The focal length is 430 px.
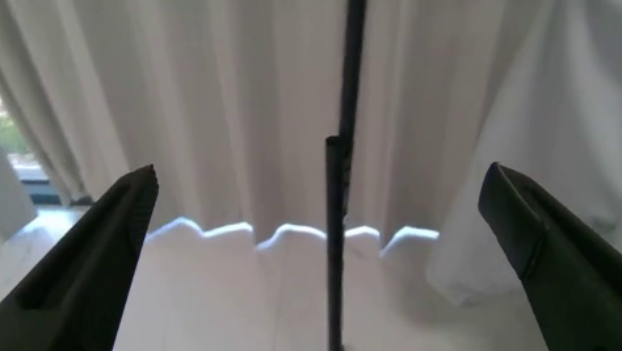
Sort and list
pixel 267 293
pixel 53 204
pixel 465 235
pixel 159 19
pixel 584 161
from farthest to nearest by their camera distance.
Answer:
1. pixel 53 204
2. pixel 267 293
3. pixel 159 19
4. pixel 465 235
5. pixel 584 161

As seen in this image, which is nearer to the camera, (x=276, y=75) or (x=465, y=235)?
(x=465, y=235)

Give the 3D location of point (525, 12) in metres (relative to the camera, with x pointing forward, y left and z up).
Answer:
(1.023, -0.494, 0.376)

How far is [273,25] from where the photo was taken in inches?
43.48

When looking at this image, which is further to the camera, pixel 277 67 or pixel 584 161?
pixel 277 67

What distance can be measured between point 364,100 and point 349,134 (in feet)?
2.296

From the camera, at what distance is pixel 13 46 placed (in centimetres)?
116.1

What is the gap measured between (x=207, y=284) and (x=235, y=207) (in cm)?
28.6

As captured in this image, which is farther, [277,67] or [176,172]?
[176,172]

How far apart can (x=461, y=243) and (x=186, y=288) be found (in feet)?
2.783

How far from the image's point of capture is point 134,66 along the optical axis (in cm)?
118.2

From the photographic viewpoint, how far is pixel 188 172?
1.366 meters

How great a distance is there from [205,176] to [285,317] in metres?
0.512

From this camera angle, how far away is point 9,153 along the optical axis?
1.420m

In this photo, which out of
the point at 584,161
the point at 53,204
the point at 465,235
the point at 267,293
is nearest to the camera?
the point at 584,161

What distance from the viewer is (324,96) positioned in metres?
1.205

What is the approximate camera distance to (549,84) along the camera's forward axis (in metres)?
0.593

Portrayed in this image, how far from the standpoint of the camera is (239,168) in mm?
1309

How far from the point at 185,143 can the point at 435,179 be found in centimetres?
77.9

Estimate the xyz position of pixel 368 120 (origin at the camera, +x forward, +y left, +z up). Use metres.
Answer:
(1.241, -0.161, 0.157)

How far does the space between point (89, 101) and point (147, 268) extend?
0.552 metres

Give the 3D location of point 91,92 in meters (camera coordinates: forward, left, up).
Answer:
(1.205, 0.642, 0.241)

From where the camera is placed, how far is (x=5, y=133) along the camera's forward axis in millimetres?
1375
